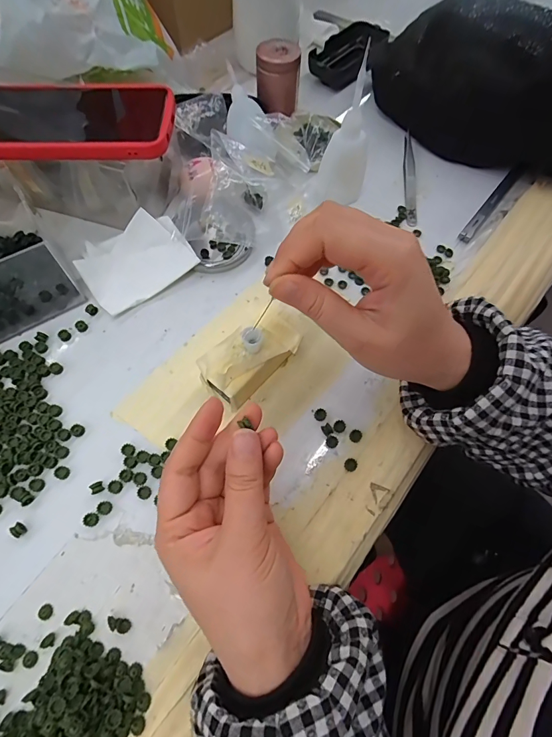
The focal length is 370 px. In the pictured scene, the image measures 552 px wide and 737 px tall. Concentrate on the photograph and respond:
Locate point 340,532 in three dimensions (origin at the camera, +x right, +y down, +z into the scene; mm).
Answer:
(43, 109, 248)

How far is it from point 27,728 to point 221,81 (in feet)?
1.910

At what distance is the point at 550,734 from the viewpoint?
0.162m

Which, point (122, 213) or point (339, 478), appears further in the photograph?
point (122, 213)

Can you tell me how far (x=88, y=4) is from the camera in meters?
0.329

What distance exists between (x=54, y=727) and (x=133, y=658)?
44mm

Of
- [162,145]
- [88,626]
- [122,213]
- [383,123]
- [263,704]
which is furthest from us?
[383,123]

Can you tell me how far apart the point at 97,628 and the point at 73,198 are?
34.2cm

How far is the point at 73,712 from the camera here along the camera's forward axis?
0.197 meters

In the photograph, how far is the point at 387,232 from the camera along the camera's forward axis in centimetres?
19.1

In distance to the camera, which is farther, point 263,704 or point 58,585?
point 58,585

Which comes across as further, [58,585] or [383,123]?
[383,123]

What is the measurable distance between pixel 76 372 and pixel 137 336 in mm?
54

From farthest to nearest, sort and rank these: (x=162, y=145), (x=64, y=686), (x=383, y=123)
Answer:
(x=383, y=123), (x=162, y=145), (x=64, y=686)

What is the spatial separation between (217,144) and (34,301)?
0.675 feet

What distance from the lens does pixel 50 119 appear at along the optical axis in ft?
1.159

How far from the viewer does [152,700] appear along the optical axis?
207 mm

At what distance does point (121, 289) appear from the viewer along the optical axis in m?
0.318

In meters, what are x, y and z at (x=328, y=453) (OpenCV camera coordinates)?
(0.038, 0.061, 0.270)

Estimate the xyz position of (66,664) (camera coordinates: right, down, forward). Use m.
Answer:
(-0.117, 0.165, 0.208)

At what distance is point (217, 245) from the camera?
1.129 feet

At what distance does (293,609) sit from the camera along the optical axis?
18.7cm

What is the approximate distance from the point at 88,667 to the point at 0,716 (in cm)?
5.3
